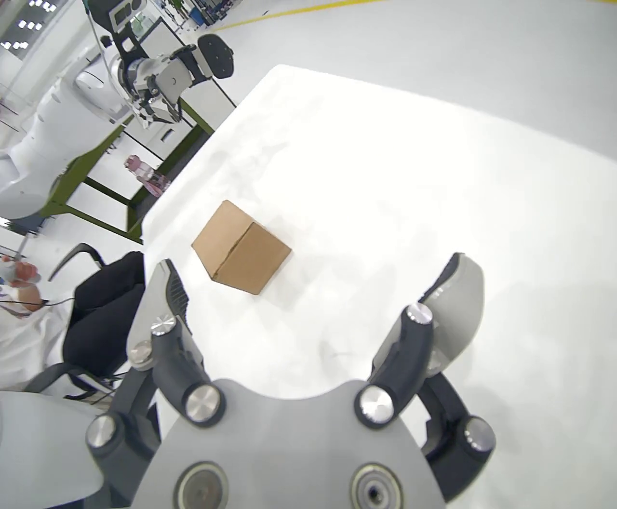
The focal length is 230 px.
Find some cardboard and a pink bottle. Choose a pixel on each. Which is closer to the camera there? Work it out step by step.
Cardboard: pixel (241, 255), depth ≈ 27.1 cm
Pink bottle: pixel (153, 180), depth ≈ 103.2 cm
Comparison: 27.1 < 103.2
Closer to the camera: cardboard
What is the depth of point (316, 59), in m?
1.861
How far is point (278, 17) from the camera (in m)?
2.751
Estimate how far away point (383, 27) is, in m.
1.568
